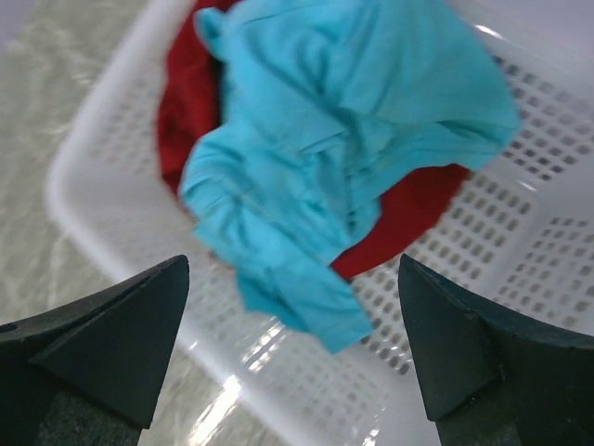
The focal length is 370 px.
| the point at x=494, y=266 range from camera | 28 centimeters |
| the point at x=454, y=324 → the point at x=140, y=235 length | 25 centimeters |
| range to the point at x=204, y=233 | 28 centimeters |
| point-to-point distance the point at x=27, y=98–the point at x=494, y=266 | 51 centimeters |
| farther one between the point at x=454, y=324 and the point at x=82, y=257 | the point at x=82, y=257 |
